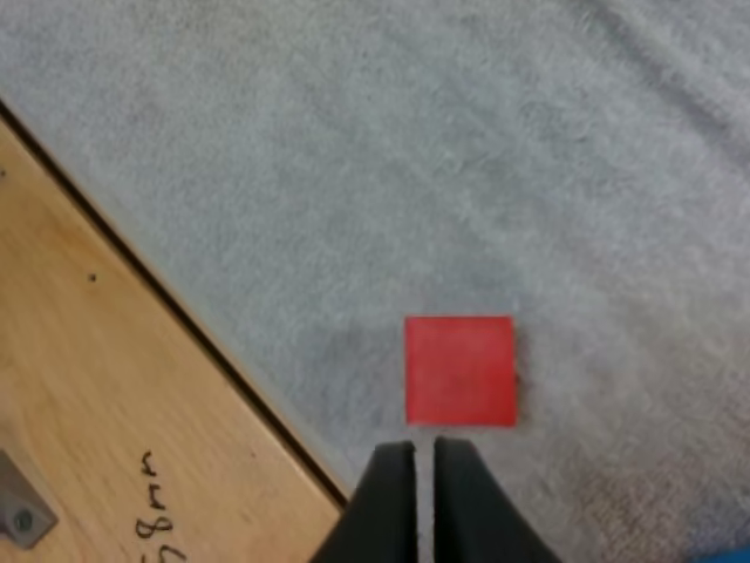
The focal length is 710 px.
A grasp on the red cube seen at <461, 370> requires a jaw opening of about 3.9 centimeters.
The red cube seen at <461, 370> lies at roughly 24.9 centimeters from the camera.
